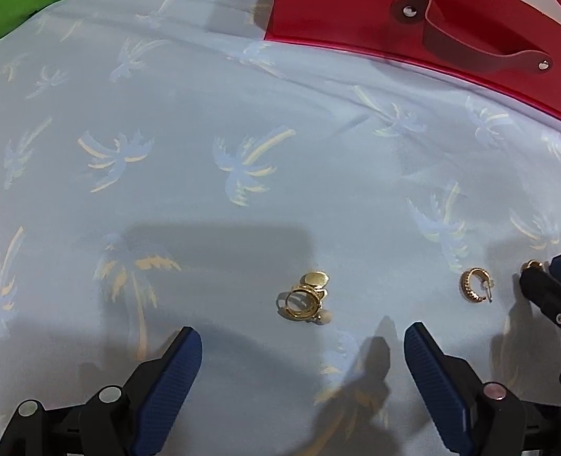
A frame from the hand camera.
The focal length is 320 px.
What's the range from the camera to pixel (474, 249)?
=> 5.8in.
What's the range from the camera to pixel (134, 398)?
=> 2.8in.
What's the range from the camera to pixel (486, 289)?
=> 5.4in.
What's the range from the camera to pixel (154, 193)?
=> 5.9in.
